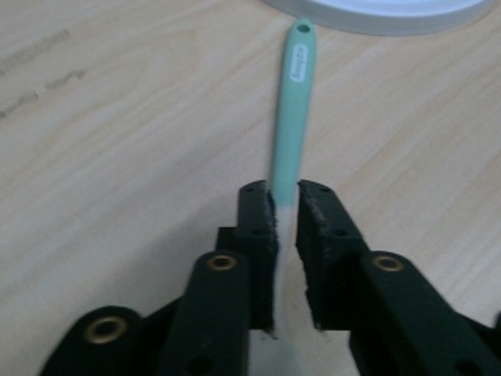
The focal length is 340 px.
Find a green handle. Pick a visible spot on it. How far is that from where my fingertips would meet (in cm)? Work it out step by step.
Where the fingertips would meet: pixel (282, 210), depth: about 11.4 cm
Green handle: pixel (296, 82), depth: about 16.3 cm
Forward = object depth - fingertip depth = 16.3 - 11.4 = 4.9 cm
Right of the fingertips: about 1.1 cm
Down from the fingertips: about -5.8 cm
Total distance = sqrt(forward^2 + right^2 + down^2) = sqrt(4.9^2 + 1.1^2 + (-5.8)^2) = 7.7 cm
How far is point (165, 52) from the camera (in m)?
0.168
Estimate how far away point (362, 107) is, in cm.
16.4
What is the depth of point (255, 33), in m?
0.177
